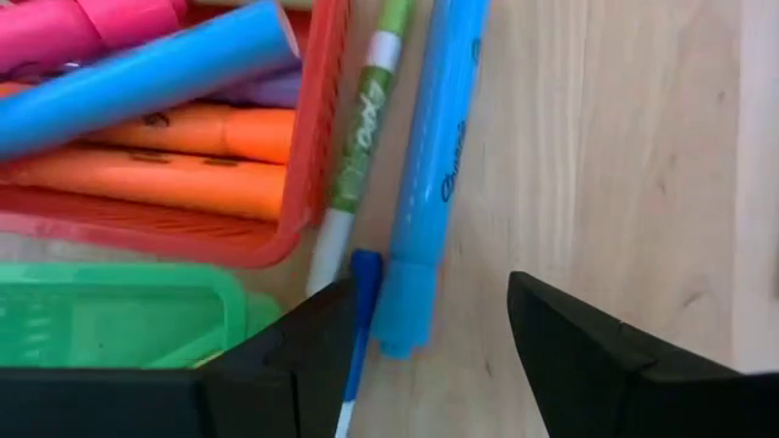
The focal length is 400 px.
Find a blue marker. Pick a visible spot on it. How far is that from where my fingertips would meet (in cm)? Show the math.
Where the fingertips would meet: at (430, 288), depth: about 10.9 cm
Blue marker: at (453, 50), depth: about 11.6 cm
Forward = object depth - fingertip depth = 11.6 - 10.9 = 0.7 cm
Right of the fingertips: about 0.7 cm
Down from the fingertips: about -6.9 cm
Straight-line distance = sqrt(forward^2 + right^2 + down^2) = sqrt(0.7^2 + 0.7^2 + (-6.9)^2) = 7.0 cm
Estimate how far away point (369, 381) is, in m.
0.128
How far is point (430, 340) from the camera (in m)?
0.127
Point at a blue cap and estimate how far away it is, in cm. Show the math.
Location: (407, 296)
Edges: (396, 358), (412, 263)
Span in pixels = sqrt((412 - 396)^2 + (358 - 263)^2) = 96 px
True span: about 2.8 cm
Depth = focal length * true span / span in pixels = 400 * 2.8 / 96 = 11.7 cm
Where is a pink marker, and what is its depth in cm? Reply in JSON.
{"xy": [57, 32], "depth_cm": 11.4}
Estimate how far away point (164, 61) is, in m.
0.108
